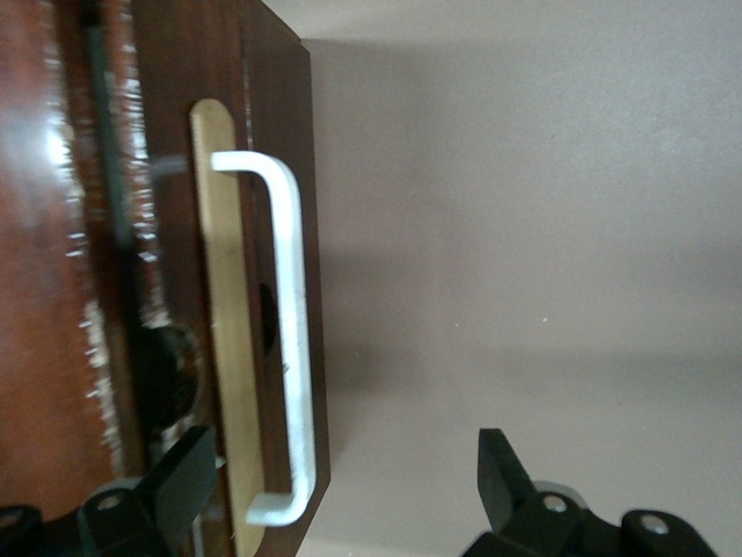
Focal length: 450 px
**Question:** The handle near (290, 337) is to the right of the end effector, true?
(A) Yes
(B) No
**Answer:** B

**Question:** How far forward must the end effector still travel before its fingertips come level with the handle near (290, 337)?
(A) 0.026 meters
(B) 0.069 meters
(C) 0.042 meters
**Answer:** A

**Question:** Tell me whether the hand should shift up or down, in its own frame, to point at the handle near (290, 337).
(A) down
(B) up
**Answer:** B

